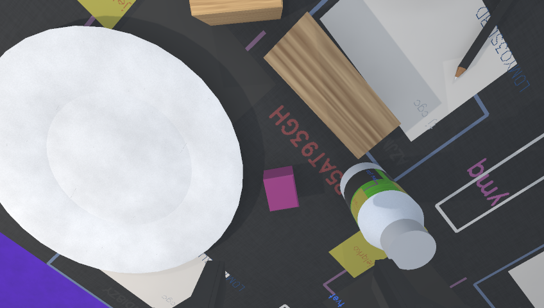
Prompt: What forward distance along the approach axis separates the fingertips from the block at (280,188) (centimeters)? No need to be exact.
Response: 10 cm along the approach axis.

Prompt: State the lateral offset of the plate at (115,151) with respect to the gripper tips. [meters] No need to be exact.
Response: 0.16 m to the left, more or less.

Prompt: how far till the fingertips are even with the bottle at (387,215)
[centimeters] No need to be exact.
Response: Approximately 5 cm.

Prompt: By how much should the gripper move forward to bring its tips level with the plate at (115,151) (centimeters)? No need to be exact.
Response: 12 cm forward.

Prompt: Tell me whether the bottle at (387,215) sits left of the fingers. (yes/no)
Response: no

